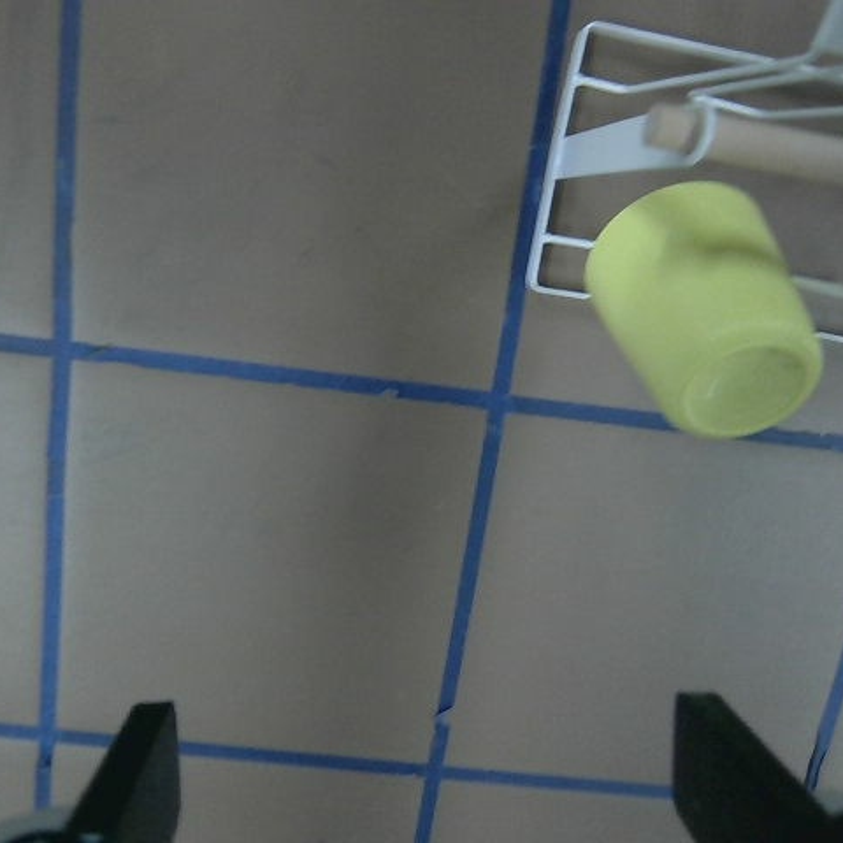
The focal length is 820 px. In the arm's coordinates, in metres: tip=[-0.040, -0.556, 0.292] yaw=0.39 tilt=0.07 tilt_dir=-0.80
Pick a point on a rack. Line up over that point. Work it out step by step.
Rack: pixel (705, 122)
Where the gripper would land: (367, 430)
Gap right in the image ≈ 0.100 m
Gap up in the image ≈ 0.128 m
Image right, in the arm's axes = (cos(yaw), sin(yaw)) = (cos(0.39), sin(0.39)) = (0.925, 0.380)
Image up, in the arm's axes = (-sin(yaw), cos(yaw)) = (-0.380, 0.925)
Move = gap right × image right + gap up × image up = 0.100 × (0.925, 0.380) + 0.128 × (-0.380, 0.925) = (0.044, 0.156) m
Target = tip + move = (-0.040, -0.556) + (0.044, 0.156) = (0.004, -0.400) m
Distance to move = √(0.044² + 0.156²) = 0.162 m
Lined up to begin with (within 0.02 m)? 0.162 ≥ 0.02, so no
